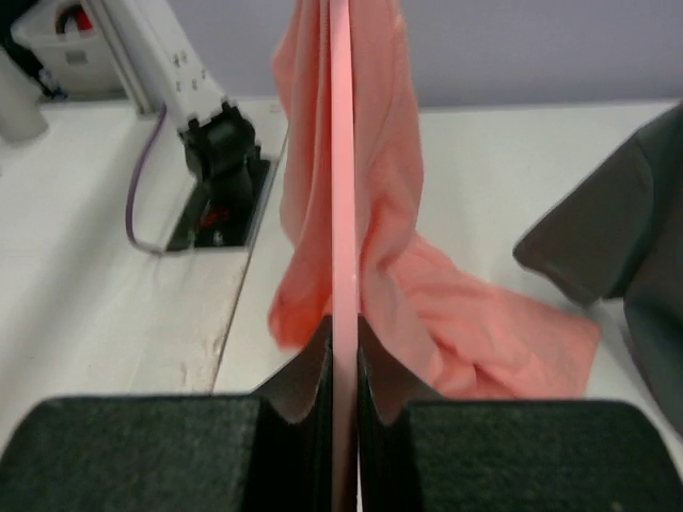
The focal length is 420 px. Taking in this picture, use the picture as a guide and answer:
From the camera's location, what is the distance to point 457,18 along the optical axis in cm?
68.2

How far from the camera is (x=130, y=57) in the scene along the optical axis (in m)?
0.754

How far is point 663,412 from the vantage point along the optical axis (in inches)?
15.22

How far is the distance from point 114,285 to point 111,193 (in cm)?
20.5

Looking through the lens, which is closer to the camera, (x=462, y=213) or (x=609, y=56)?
(x=462, y=213)

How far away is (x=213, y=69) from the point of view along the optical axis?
31.06 inches

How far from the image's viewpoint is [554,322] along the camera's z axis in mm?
456

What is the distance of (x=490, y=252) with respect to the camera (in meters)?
0.531

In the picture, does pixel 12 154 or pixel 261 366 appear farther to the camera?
pixel 12 154

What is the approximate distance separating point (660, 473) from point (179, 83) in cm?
54.6

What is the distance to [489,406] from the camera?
0.034m

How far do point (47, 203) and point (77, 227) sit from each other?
4.03 inches

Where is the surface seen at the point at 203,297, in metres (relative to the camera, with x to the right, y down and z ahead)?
(-0.183, 0.043, 0.523)

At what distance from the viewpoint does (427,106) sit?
80.3cm

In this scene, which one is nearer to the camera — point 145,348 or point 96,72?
point 145,348

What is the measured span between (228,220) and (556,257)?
423mm

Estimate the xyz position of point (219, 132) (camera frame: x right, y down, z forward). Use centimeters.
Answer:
(-16.0, -15.9, 51.2)

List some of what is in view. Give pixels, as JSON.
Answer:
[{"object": "hanger", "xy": [343, 159]}]
